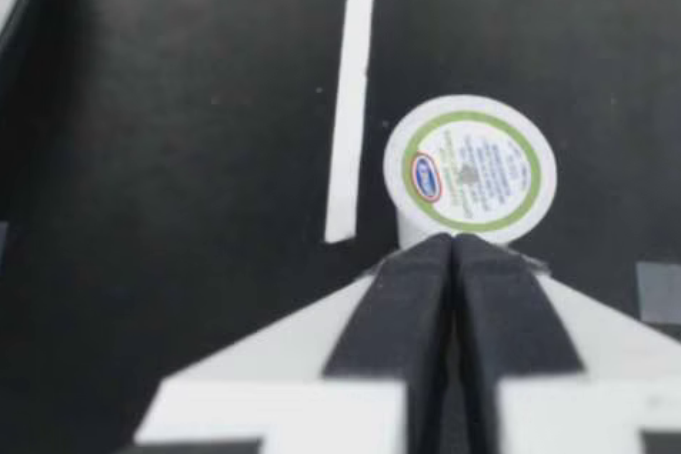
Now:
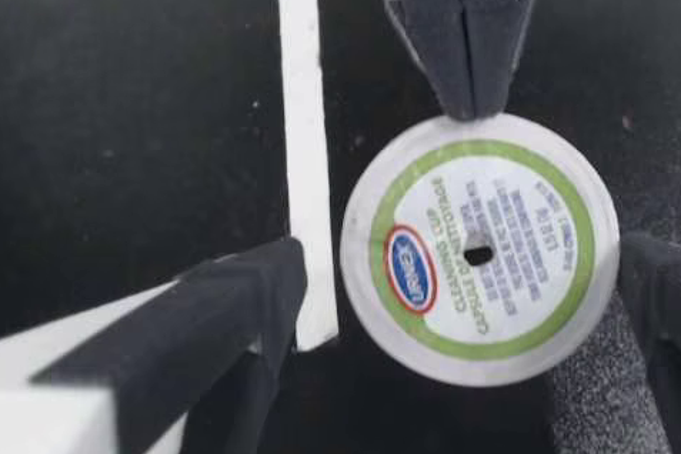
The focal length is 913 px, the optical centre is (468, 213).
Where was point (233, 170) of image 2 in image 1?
[298, 126]
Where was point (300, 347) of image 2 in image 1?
[326, 240]
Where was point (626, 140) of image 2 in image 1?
[557, 154]
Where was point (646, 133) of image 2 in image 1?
[571, 153]
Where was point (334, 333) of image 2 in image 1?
[352, 235]
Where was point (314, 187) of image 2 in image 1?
[351, 146]
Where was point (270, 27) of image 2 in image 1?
[336, 47]
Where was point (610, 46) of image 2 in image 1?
[555, 98]
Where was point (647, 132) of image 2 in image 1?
[572, 152]
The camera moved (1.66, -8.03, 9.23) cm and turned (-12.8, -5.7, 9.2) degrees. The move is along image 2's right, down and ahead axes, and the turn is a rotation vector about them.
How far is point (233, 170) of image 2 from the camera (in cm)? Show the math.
Same point in image 1: (298, 126)
Lens distortion: small
With the camera's turn undone = (298, 126) rotated by (12.8, 5.7, -9.2) degrees = (356, -62)
Parallax in y = -62 - 170 = -232 px
Pixels from centre = -62 - 213 = -275 px
Depth = (focal length · move down - pixels from centre · move ahead) / parallax = (913 · (-8.03) - (-275) · 9.23) / (-232) = (-7331.39 - (-2538.25)) / (-232) = -4793.14 / (-232) = 20.7 cm
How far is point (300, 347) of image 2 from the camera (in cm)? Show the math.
Same point in image 1: (326, 240)
Lens distortion: small
With the camera's turn undone = (326, 240) rotated by (12.8, 5.7, -9.2) degrees = (406, 51)
Parallax in y = 51 - 347 = -296 px
Pixels from centre = 51 - 213 = -162 px
Depth = (focal length · move down - pixels from centre · move ahead) / parallax = (913 · (-8.03) - (-162) · 9.23) / (-296) = (-7331.39 - (-1495.26)) / (-296) = -5836.13 / (-296) = 19.7 cm
